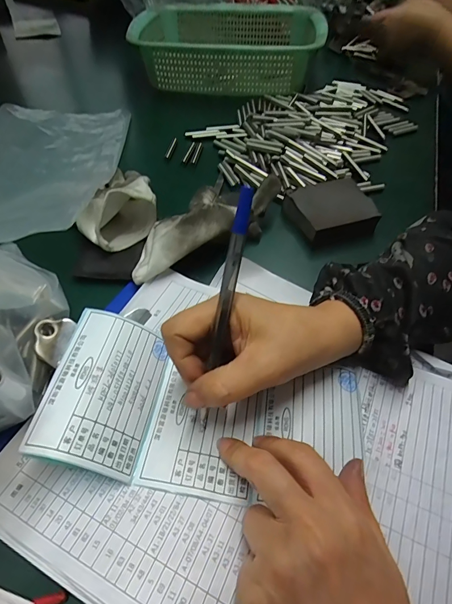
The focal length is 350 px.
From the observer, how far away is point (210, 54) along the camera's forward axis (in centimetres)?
49.8

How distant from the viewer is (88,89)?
3.536ft

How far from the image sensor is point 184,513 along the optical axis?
0.647 feet

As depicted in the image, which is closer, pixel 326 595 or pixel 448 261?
pixel 326 595

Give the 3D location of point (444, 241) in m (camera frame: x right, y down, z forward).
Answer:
(0.160, -0.044, 0.255)

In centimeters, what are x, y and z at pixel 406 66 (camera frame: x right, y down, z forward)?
(32.7, -42.4, 62.9)

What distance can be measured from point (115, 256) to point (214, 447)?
7.93 inches

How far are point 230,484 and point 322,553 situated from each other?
0.07 meters

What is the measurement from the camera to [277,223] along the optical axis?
0.38 metres

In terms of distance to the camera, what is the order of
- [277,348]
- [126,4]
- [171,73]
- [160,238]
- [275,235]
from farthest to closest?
1. [126,4]
2. [171,73]
3. [275,235]
4. [160,238]
5. [277,348]

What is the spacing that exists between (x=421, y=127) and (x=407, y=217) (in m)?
0.20

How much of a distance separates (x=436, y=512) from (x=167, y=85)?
614 mm

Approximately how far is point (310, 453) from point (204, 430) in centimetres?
7.3

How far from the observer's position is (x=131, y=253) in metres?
0.34

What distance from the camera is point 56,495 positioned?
200 mm

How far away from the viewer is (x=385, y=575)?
15.2 cm

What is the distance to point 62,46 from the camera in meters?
0.99

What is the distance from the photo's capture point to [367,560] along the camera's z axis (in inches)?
5.91

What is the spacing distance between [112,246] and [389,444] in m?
0.28

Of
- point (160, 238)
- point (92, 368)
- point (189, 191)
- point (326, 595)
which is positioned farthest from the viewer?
point (189, 191)

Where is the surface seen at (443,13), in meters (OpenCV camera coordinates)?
(0.328, -0.434, 0.524)

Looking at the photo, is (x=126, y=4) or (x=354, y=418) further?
(x=126, y=4)

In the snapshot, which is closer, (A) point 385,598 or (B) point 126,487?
(A) point 385,598
